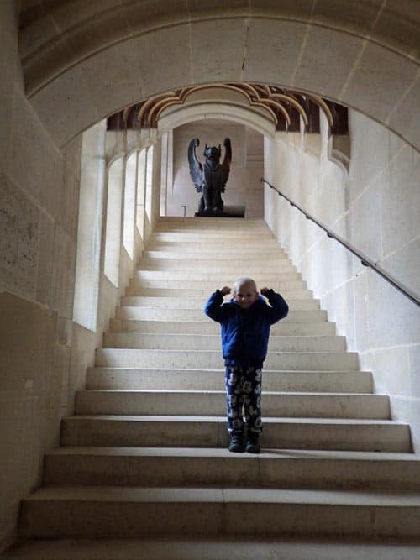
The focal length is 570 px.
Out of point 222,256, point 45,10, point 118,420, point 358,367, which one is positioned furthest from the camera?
point 222,256

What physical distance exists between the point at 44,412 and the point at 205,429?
86 centimetres

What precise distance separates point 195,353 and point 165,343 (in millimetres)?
339

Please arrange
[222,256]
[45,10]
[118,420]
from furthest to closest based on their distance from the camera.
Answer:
[222,256], [118,420], [45,10]

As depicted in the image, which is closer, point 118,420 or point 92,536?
point 92,536

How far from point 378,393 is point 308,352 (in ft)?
2.14

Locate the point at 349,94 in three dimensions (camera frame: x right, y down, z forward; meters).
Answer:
(0.63, -0.84, 2.56)

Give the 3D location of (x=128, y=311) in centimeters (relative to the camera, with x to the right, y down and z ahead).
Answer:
(-66, 26, 464)

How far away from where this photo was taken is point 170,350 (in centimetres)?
399

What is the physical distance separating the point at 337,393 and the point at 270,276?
2.36 m

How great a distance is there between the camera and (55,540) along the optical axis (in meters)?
2.23

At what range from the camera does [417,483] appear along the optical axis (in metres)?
2.65

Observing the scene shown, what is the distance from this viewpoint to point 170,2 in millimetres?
2184

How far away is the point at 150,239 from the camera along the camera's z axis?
6957mm

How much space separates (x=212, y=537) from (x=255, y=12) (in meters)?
2.09

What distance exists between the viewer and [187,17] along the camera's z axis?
87.4 inches

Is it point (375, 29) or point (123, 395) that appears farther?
point (123, 395)

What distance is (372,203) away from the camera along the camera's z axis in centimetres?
363

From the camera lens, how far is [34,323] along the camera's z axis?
233cm

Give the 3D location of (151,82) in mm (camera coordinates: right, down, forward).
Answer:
(-263, -889, 2551)

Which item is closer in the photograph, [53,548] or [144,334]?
[53,548]

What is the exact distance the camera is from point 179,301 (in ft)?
15.8

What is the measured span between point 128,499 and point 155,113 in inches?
148
